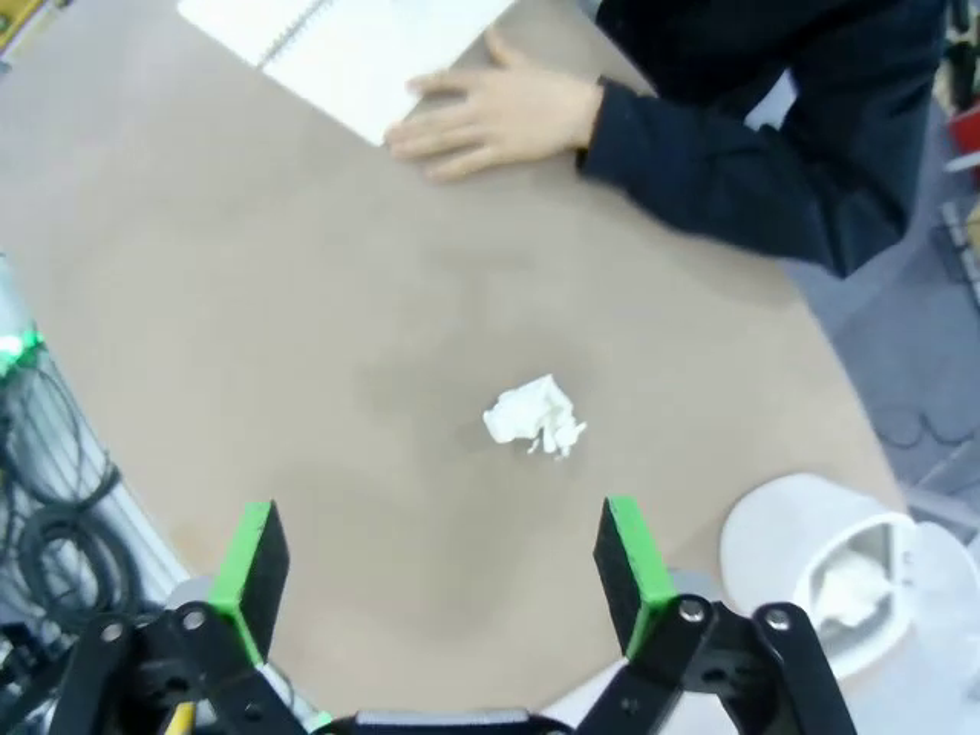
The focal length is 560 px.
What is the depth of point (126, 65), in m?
0.404
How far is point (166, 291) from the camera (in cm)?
42.5
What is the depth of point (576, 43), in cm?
41.8
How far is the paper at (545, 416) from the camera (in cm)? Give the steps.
True span ≈ 6.0 cm
Opposite edges: (504, 443), (569, 402)
Span in the image = √((569 − 504)² + (443 − 402)²) = 77 px
Distance = focal length × true span ÷ span in the image = 560 × 6.0 ÷ 77 = 43.6 cm
